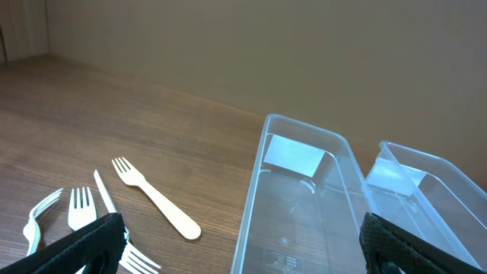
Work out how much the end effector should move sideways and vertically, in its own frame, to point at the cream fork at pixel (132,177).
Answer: 14.9 cm to the left and 12.1 cm down
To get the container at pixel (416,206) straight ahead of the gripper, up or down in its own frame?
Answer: down
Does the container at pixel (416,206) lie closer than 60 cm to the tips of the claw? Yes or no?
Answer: yes
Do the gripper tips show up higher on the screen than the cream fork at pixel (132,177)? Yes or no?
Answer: no
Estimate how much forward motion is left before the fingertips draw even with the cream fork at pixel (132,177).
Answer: about 20.1 cm
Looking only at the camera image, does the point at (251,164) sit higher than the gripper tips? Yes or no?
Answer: yes
